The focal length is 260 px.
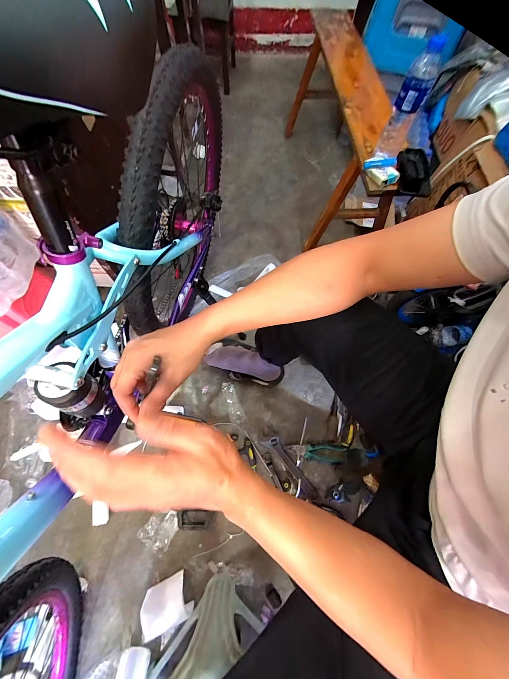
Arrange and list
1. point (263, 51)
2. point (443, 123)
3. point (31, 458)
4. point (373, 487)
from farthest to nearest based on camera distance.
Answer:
point (263, 51)
point (443, 123)
point (31, 458)
point (373, 487)

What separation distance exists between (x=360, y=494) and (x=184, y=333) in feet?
2.439

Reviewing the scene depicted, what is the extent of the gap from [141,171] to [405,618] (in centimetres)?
58.9

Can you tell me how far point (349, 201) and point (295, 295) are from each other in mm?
1154

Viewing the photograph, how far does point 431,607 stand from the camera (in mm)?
223

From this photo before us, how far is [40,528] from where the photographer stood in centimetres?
29.7

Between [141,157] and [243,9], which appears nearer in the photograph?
[141,157]

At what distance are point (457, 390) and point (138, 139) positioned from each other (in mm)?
537

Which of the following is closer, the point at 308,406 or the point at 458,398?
the point at 458,398

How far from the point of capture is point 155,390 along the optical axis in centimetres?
30.1

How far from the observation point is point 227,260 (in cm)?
108.9

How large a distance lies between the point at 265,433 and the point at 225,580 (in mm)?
361

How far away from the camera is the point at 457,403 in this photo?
30.4cm

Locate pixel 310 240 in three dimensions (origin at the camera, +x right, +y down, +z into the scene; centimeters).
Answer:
(22.8, -39.8, 103.6)

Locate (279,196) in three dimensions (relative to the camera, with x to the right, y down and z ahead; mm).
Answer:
(121, -696, 1251)

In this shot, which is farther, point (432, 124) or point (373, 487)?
point (432, 124)

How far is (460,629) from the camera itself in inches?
8.05

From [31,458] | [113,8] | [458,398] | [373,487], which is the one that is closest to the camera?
[113,8]

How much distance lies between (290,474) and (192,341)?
62.4cm

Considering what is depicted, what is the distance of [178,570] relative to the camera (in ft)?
2.189

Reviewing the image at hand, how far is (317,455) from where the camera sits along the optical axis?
77.2 cm

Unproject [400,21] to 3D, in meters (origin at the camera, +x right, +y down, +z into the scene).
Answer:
(0.585, -1.272, 1.024)

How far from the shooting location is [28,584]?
15.69 inches
